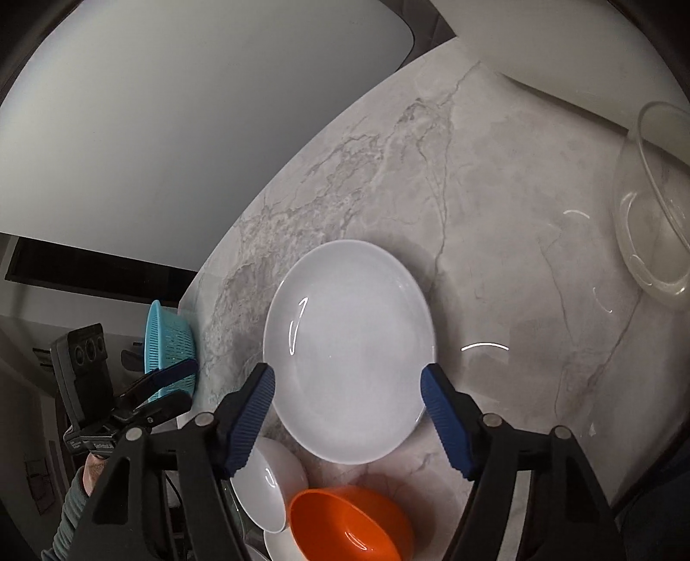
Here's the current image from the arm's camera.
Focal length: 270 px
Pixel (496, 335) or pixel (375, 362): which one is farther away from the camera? Pixel (375, 362)
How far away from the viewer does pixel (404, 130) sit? Around 20.6 cm
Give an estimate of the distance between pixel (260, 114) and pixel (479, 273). Around 72.6 cm
